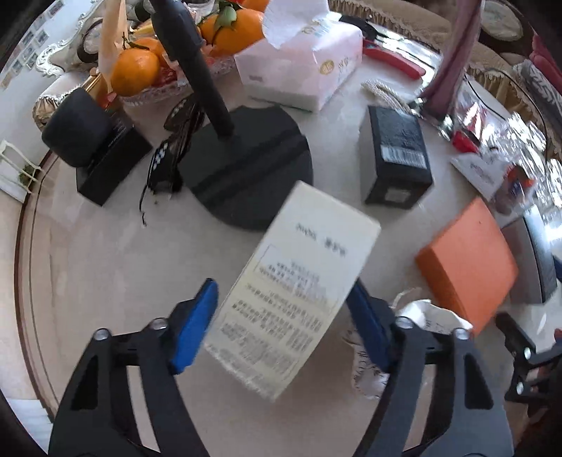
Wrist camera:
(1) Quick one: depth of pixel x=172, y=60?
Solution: 3.5 in
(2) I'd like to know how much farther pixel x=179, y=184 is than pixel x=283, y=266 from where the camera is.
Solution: 3.3 in
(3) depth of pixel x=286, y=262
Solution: 3.7 in
